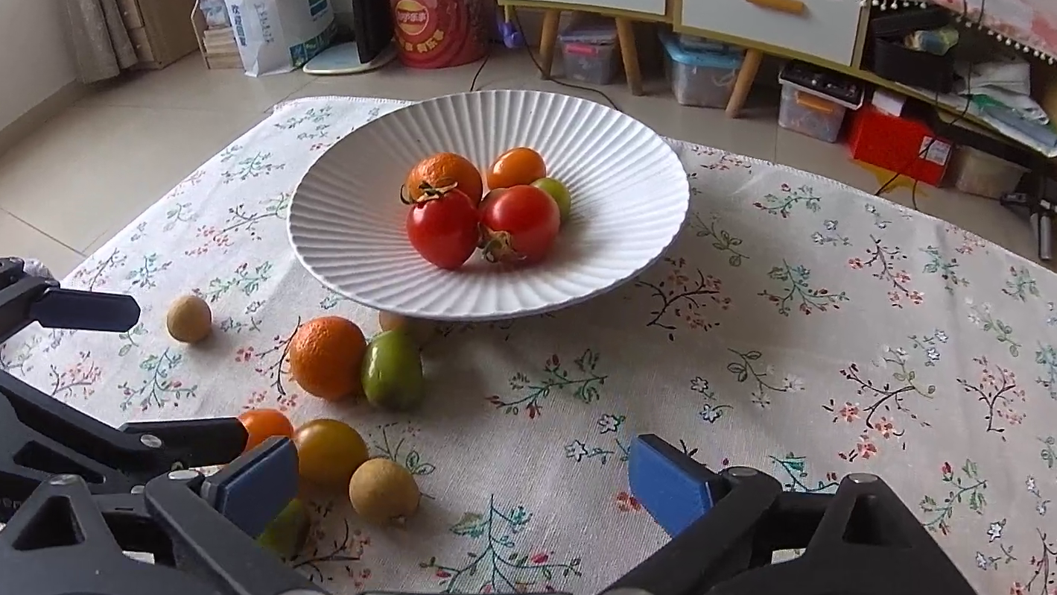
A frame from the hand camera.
**Question:** What's the as-the-crow-flies distance from the orange tomato at pixel (515, 168) to the floral cloth at pixel (817, 332)? A rough figure will do.
**Answer:** 184 millimeters.

**Question:** Is the green fruit at pixel (391, 370)'s width under 50 millimeters? Reply YES or NO.
**Answer:** YES.

**Question:** Need depth of the white ribbed plate from the camera. A rough figure will do.
**Answer:** 287 millimeters.

